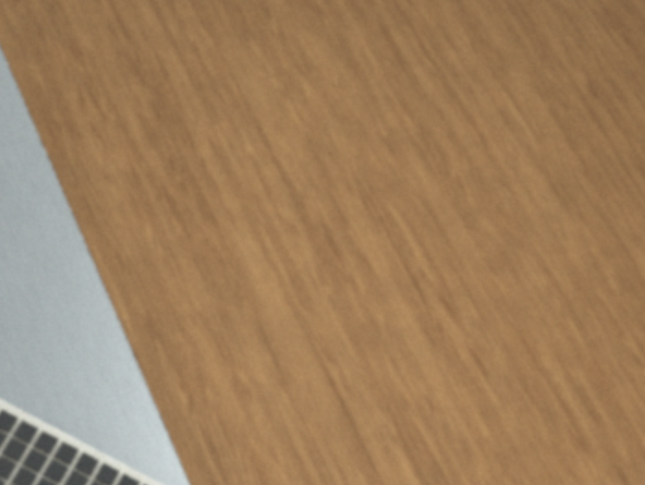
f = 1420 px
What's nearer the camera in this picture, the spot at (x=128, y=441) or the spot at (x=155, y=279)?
The spot at (x=128, y=441).
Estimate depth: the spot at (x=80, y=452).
1.16 m.
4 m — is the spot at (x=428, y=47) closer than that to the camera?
Yes.
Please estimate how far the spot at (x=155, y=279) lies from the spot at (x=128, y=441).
0.95 m.
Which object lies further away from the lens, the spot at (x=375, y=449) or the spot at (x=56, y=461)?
The spot at (x=375, y=449).
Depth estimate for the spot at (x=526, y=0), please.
2.78 m.
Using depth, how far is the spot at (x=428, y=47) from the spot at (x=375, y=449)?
0.86 m.
